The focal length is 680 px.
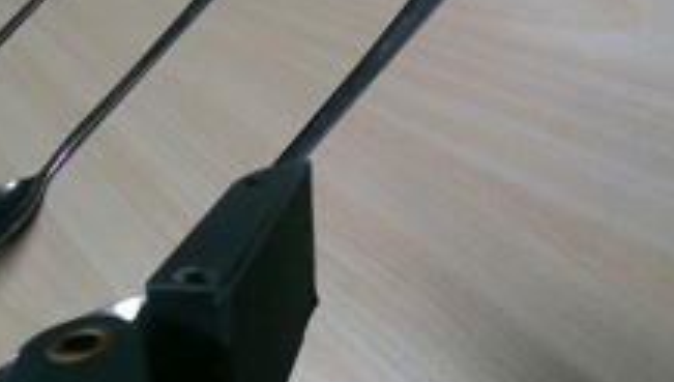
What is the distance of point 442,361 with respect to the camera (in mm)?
140

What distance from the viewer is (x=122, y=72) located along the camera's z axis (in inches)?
9.73

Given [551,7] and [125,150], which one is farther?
[125,150]

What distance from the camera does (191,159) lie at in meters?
0.21

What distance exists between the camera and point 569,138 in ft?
0.48

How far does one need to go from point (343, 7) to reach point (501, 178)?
8.3cm

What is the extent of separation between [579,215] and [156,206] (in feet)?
0.40

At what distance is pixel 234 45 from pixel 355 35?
46 millimetres

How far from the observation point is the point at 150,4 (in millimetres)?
259

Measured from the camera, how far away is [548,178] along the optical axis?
0.14m

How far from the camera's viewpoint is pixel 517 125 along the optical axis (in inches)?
6.11

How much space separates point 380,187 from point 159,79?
0.336 feet

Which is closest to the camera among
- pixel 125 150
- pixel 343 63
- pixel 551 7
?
pixel 551 7

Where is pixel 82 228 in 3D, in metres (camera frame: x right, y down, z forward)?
(-0.076, 0.011, 0.219)

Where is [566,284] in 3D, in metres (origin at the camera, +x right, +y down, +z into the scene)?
(0.047, 0.019, 0.133)

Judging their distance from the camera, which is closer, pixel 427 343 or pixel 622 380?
pixel 622 380

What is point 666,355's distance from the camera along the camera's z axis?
0.12 meters

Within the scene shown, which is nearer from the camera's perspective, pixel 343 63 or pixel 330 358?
pixel 330 358

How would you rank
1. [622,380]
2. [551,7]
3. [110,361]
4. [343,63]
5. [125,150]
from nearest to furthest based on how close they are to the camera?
[110,361] → [622,380] → [551,7] → [343,63] → [125,150]

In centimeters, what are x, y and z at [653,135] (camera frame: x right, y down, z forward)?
(6.8, -1.2, 13.6)

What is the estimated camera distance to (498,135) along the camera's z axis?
15.7 centimetres

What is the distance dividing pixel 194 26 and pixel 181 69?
0.02 meters

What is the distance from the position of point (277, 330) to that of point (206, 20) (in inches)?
6.80
